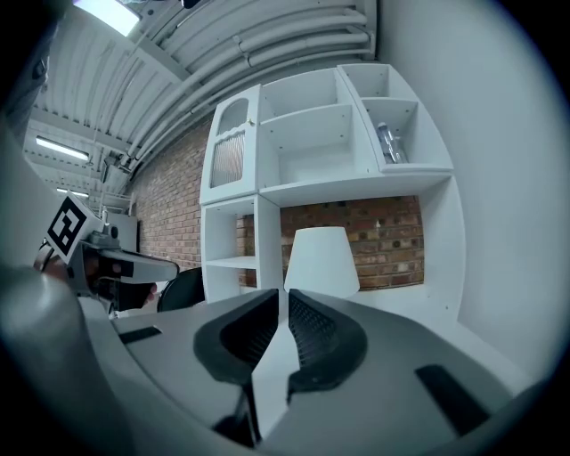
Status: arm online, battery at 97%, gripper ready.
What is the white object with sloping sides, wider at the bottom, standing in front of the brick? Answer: A lampshade
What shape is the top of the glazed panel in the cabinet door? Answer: Arched
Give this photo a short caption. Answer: Gripper facing a white shelving unit
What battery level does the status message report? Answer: 97%
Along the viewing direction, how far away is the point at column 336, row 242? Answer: 32 centimetres
